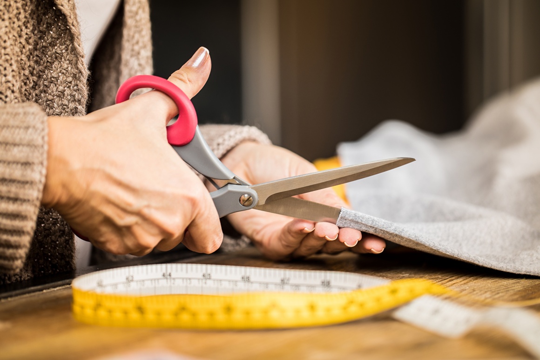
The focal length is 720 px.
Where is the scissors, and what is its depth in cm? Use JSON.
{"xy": [232, 183], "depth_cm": 49.3}
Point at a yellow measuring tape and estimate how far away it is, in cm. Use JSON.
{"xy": [237, 296], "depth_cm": 39.9}
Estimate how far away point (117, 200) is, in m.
0.429
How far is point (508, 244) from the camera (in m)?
0.557
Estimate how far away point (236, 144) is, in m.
0.624
